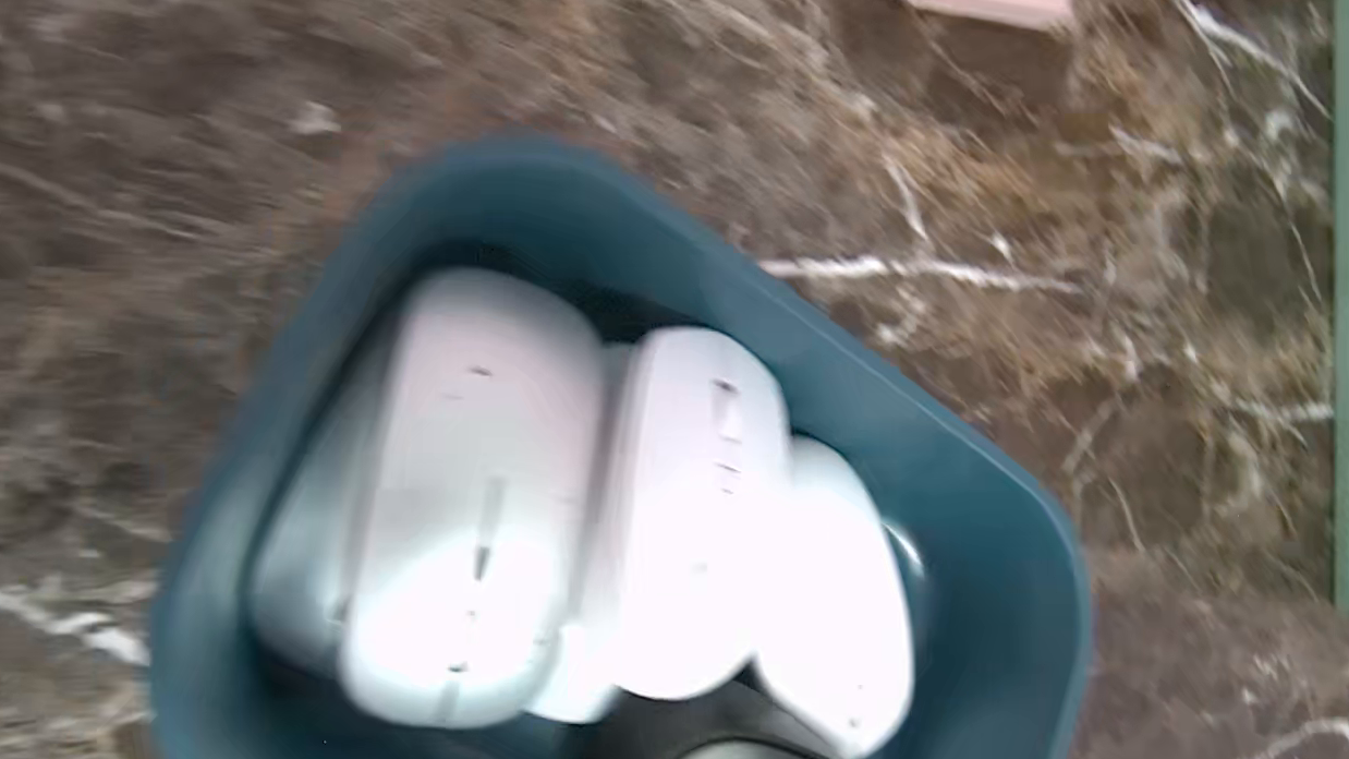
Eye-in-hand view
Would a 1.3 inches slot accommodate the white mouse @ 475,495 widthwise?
No.
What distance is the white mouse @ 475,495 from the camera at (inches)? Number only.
6.7
